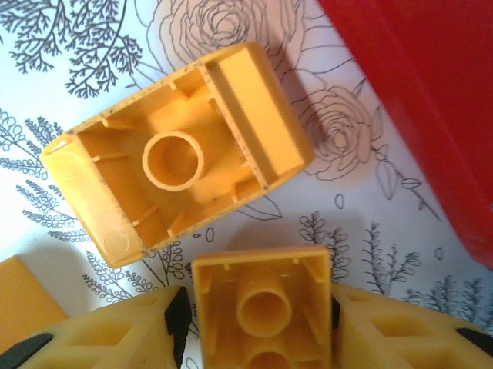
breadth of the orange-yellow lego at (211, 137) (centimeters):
3
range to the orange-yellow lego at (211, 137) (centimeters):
8
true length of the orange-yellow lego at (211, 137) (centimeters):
6
